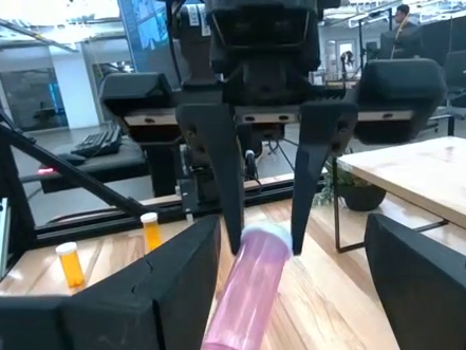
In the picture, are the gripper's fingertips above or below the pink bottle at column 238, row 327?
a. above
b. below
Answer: a
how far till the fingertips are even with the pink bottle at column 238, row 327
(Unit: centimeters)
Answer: 0.6 centimeters
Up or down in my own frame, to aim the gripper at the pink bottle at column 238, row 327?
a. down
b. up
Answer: a
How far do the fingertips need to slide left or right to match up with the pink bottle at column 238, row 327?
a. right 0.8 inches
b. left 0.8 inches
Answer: b
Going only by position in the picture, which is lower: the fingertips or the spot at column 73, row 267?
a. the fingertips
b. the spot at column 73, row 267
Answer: b
